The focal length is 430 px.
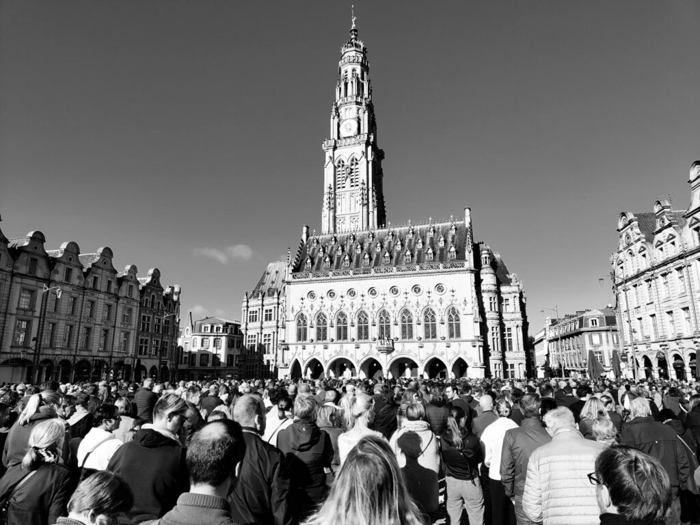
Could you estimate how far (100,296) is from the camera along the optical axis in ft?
135

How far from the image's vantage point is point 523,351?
1780 inches

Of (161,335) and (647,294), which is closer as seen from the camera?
(647,294)

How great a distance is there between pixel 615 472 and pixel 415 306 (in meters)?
42.7

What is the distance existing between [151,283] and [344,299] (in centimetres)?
2211

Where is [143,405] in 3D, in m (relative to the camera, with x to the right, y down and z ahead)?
(-4.30, 2.98, 8.94)

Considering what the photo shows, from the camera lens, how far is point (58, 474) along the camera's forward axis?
390 cm

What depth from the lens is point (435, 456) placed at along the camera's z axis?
17.6 feet

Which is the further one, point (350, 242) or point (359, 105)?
point (359, 105)

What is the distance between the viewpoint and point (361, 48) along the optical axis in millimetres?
74000

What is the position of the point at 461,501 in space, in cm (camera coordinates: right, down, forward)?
(157, 336, 605)

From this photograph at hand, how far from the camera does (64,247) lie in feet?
125

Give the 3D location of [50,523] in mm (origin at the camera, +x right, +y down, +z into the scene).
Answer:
(-2628, 2286, 3770)

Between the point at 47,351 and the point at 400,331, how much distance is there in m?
31.7

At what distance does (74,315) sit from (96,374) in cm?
609

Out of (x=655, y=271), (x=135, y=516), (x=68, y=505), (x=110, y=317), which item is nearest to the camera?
(x=68, y=505)

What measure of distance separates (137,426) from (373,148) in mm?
62383

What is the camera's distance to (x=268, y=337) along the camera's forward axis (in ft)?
187

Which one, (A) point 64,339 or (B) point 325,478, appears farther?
(A) point 64,339

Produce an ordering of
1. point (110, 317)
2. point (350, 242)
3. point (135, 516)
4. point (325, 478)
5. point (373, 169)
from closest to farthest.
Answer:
point (135, 516) → point (325, 478) → point (110, 317) → point (350, 242) → point (373, 169)

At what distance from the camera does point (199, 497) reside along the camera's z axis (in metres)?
2.66

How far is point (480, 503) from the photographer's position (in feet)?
19.6

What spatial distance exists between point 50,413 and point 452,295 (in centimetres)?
4076
